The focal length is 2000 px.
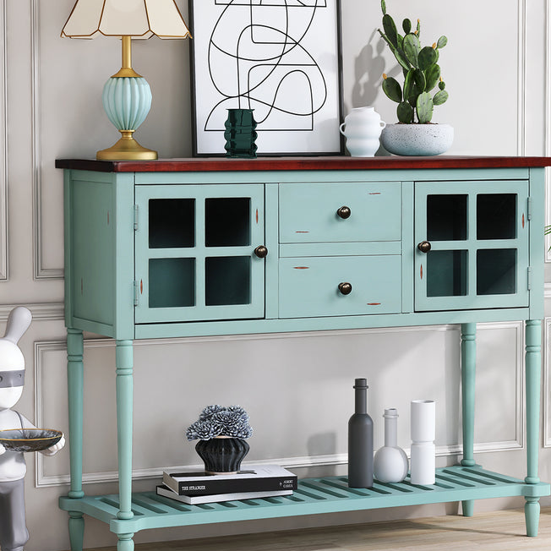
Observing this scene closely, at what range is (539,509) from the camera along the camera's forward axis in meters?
6.28

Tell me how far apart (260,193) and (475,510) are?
1827mm

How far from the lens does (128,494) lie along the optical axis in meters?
5.31

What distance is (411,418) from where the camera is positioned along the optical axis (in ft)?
20.3

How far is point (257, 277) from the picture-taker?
5.39m

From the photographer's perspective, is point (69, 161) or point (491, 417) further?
point (491, 417)

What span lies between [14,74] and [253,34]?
0.79 meters

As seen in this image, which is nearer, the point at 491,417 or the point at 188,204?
the point at 188,204

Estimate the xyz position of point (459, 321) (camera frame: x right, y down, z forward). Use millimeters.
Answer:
(530, 133, 5771)

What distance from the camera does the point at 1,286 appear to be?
5.76 meters

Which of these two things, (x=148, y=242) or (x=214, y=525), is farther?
(x=214, y=525)

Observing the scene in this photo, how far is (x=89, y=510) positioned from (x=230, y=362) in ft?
2.52

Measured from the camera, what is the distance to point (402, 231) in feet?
18.5

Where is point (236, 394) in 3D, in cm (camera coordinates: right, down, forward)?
(-12, 37, 623)

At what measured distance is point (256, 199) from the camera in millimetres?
5379

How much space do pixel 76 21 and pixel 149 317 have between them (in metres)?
0.91

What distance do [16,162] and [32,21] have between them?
0.41 metres

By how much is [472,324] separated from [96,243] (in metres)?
1.59

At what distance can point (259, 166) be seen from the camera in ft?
17.5

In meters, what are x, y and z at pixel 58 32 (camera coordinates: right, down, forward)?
(-0.63, -0.70, 5.81)

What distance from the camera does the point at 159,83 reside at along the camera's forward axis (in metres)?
5.99
